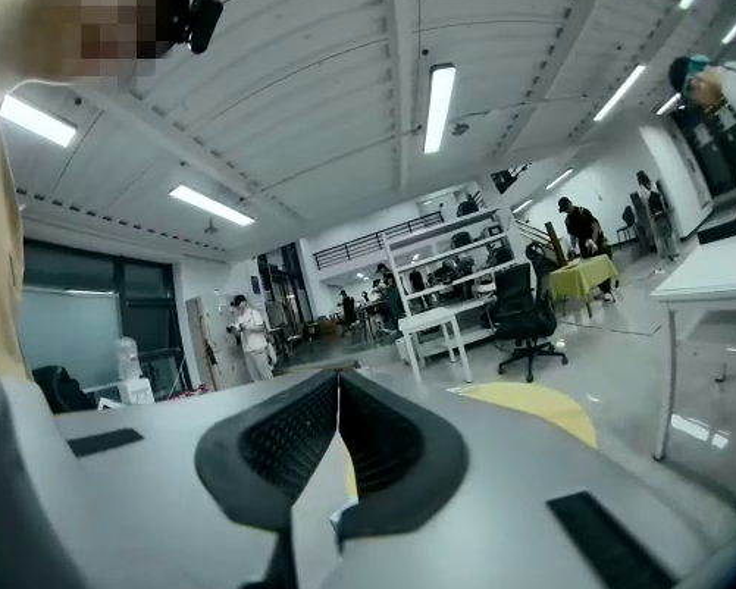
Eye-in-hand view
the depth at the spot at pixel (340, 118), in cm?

around 185.3cm

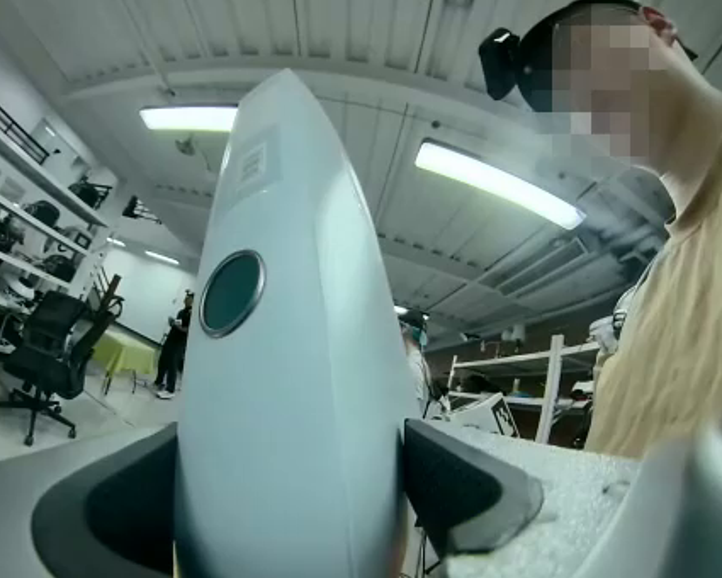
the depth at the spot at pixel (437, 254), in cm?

around 340.0cm

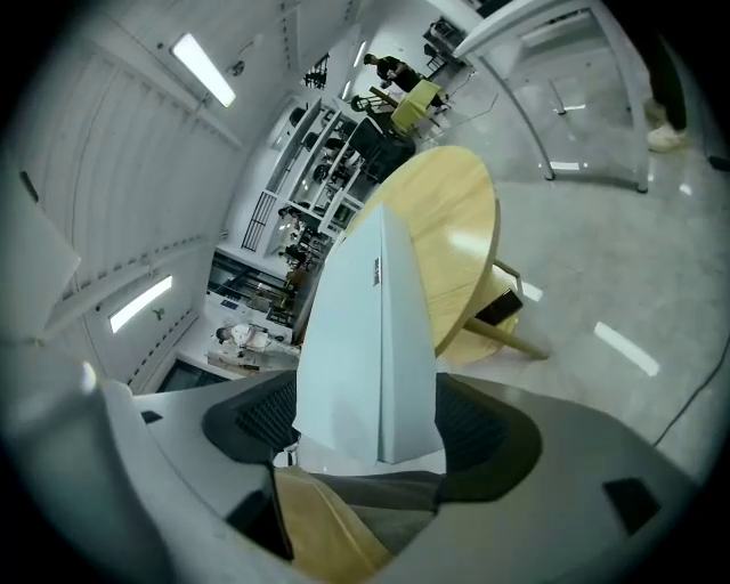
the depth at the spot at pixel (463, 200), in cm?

around 18.0cm

